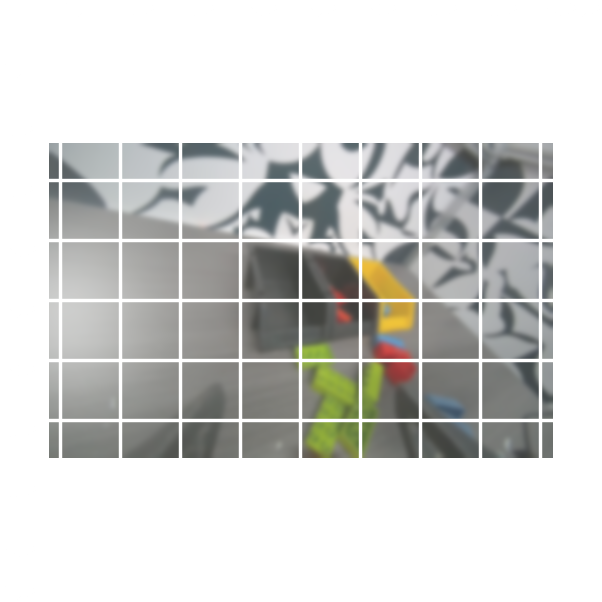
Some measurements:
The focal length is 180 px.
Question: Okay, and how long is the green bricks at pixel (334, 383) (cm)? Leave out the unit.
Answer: 6.7

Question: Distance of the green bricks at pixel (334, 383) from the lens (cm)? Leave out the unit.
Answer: 26.3

